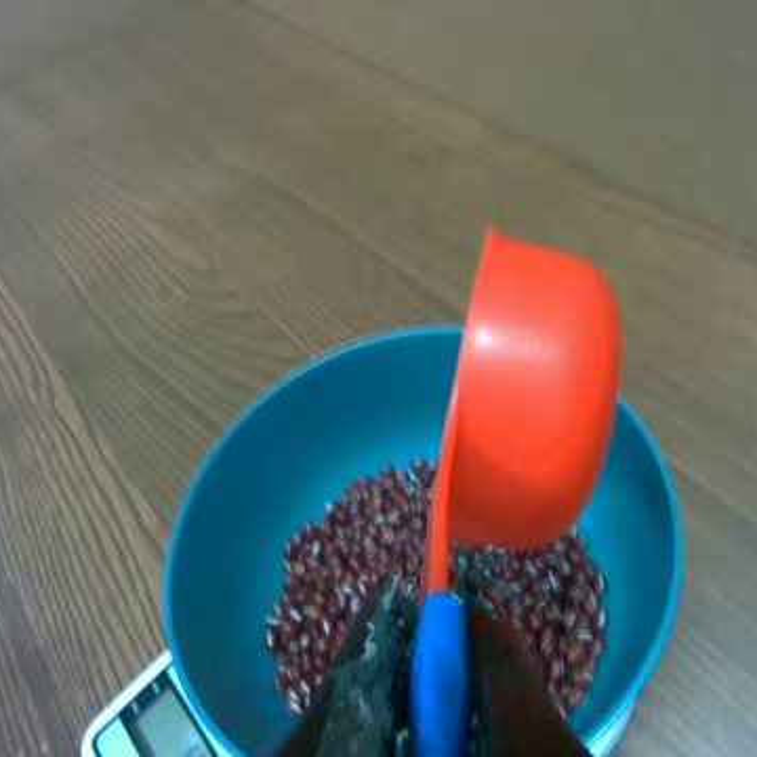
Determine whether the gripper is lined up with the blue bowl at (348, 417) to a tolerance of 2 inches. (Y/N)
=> N
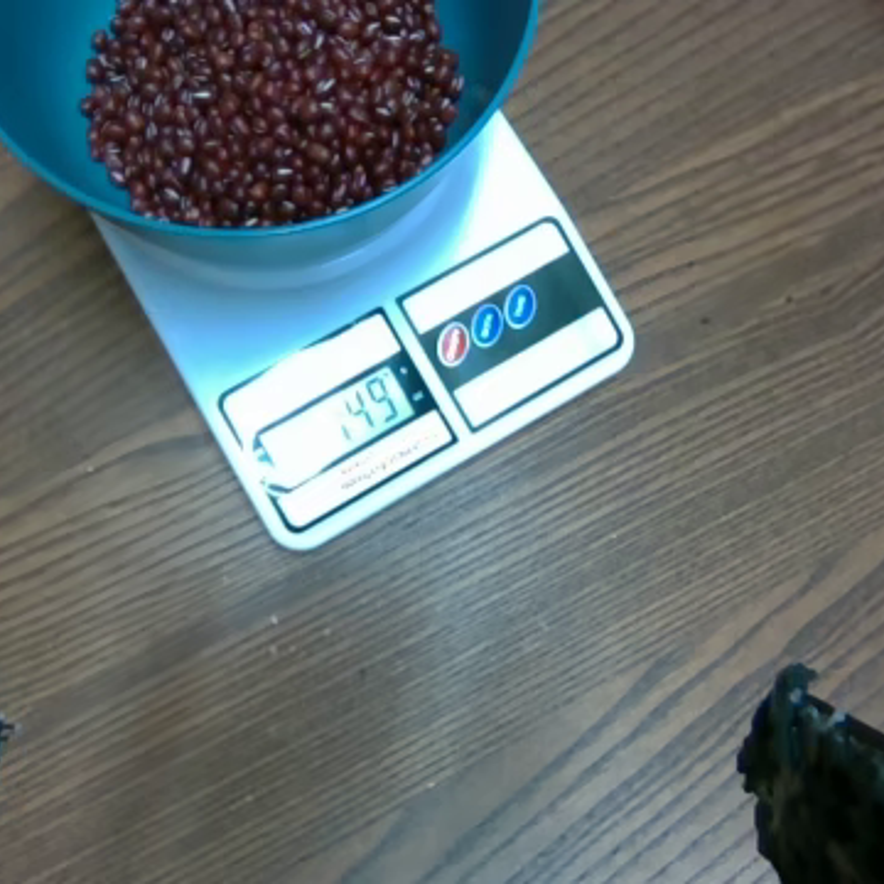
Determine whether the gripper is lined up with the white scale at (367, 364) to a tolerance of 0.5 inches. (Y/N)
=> N
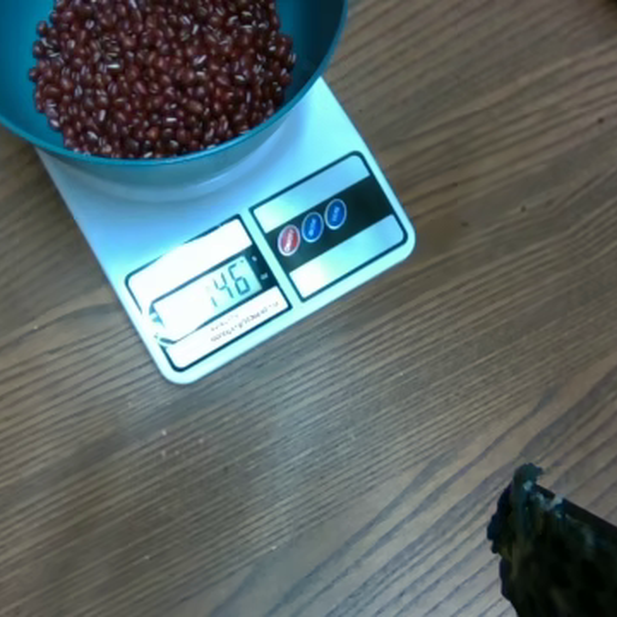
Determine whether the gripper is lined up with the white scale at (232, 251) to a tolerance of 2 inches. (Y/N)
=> Y
